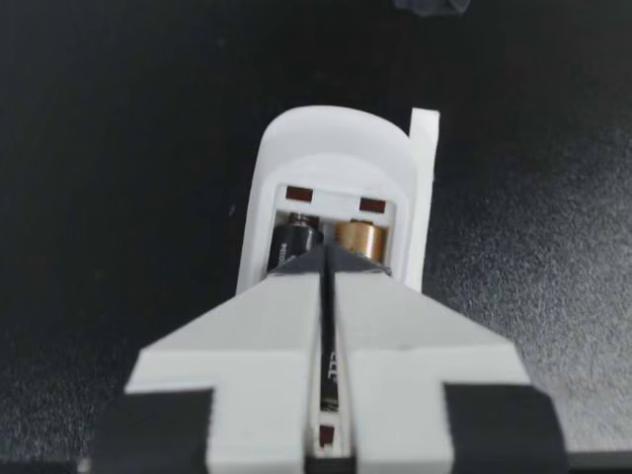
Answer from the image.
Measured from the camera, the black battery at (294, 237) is one hundred forty-four millimetres away.
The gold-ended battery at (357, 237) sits one hundred forty-five millimetres from the camera.
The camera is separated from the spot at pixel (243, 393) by sixty-one millimetres.
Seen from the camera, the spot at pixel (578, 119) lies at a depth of one hundred ninety-seven millimetres.
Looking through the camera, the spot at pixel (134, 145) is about one hundred eighty-nine millimetres away.
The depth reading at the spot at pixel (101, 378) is one hundred eighty-one millimetres.
